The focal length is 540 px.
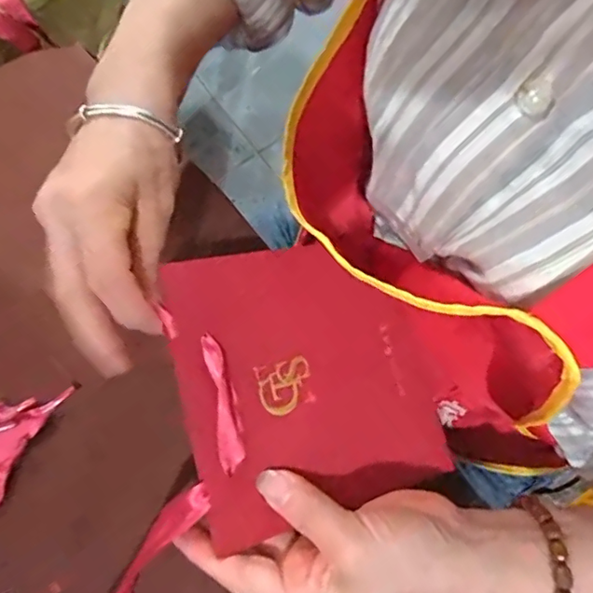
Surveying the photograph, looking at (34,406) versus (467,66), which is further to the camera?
(34,406)

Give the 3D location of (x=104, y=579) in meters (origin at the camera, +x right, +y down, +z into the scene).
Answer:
(-0.114, 0.168, 0.323)

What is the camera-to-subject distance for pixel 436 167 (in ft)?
0.65

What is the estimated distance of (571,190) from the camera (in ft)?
0.54

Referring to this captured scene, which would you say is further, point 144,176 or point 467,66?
point 144,176

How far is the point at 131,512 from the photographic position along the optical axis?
0.33 metres

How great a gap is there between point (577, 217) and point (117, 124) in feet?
0.67

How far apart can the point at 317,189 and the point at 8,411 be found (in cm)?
21.9

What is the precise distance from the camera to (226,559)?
25.4 centimetres

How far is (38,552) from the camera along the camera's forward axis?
0.32 m

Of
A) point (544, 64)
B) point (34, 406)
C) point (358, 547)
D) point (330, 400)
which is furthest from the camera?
point (34, 406)

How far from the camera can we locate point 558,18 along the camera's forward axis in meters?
0.15

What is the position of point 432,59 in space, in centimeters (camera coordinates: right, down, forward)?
(4.6, -8.0, 18.3)

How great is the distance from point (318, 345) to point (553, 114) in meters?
0.16

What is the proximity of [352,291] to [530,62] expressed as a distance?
0.16 meters

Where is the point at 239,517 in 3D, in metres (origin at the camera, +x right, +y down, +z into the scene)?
(-0.027, 0.105, 0.257)

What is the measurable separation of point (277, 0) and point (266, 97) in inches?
25.04

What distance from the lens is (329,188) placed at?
297mm

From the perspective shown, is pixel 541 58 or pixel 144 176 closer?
pixel 541 58

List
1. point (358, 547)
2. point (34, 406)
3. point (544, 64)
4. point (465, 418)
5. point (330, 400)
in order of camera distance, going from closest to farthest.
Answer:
point (544, 64), point (358, 547), point (330, 400), point (34, 406), point (465, 418)

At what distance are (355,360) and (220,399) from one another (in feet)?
0.27

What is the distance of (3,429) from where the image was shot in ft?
1.03

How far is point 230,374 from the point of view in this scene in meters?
0.27
